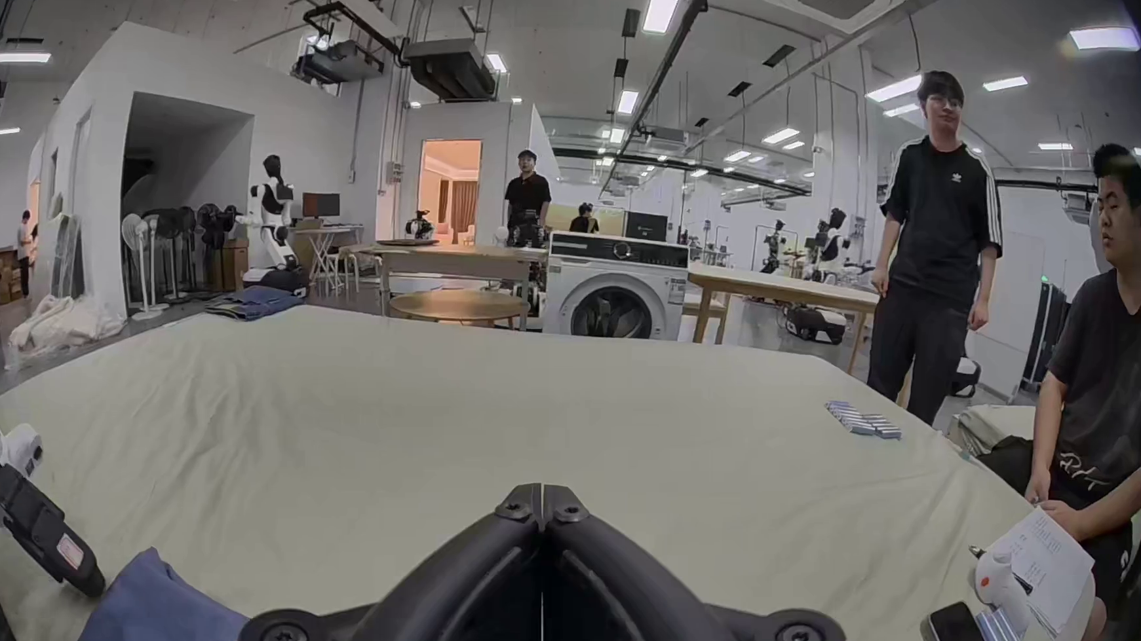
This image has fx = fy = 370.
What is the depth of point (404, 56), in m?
4.274
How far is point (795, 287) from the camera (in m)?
1.463
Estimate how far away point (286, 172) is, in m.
4.282
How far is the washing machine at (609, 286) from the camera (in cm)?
153.8
